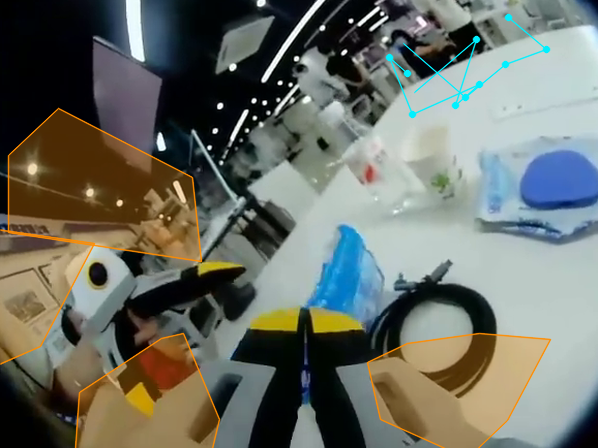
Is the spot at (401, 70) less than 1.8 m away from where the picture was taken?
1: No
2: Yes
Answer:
1: No
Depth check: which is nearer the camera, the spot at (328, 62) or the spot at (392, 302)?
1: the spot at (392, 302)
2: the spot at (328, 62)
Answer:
1: the spot at (392, 302)
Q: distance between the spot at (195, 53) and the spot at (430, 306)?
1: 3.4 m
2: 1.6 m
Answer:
1: 3.4 m
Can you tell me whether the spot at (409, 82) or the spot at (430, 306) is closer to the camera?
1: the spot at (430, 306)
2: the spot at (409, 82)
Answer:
1: the spot at (430, 306)
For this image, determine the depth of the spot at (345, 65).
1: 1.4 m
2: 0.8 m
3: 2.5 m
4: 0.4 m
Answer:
3: 2.5 m
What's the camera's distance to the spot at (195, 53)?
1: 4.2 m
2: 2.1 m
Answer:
2: 2.1 m
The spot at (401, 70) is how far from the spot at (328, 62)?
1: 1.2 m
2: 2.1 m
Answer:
1: 1.2 m
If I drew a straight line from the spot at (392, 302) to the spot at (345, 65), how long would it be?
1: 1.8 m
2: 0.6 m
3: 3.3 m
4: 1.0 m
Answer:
3: 3.3 m
